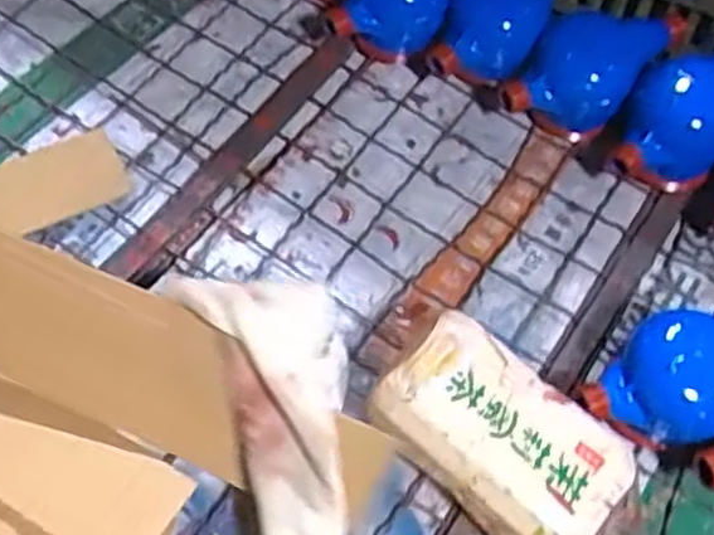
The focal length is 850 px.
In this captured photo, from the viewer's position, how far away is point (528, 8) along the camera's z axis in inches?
26.67

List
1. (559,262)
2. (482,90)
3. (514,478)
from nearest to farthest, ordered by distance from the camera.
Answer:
(514,478) < (559,262) < (482,90)

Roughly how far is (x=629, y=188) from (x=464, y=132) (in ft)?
0.47

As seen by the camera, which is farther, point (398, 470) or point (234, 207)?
point (234, 207)

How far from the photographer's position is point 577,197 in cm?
69.0

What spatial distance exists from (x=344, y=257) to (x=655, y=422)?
0.837 feet

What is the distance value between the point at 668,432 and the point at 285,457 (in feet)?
0.84

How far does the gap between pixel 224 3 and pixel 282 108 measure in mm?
140

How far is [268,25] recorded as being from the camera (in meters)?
0.78

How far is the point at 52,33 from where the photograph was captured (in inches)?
30.22

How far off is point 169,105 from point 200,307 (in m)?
0.28

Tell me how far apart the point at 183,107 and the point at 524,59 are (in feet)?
0.95

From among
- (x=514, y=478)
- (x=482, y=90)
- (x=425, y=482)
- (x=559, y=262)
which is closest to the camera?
(x=514, y=478)

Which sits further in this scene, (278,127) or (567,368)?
(278,127)

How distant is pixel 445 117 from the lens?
0.73 metres

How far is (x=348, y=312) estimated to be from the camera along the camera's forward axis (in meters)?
0.64

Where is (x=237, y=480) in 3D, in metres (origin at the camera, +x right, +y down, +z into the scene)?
(-0.073, 0.131, 0.522)

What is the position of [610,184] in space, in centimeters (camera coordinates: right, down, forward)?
(20.6, -6.8, 69.1)

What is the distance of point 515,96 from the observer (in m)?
0.66

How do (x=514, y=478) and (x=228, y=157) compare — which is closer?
(x=514, y=478)

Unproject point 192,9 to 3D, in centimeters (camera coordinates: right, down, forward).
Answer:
(-15.3, -23.9, 78.9)

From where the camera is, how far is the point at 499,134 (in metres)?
0.73

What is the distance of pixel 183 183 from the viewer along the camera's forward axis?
26.96 inches
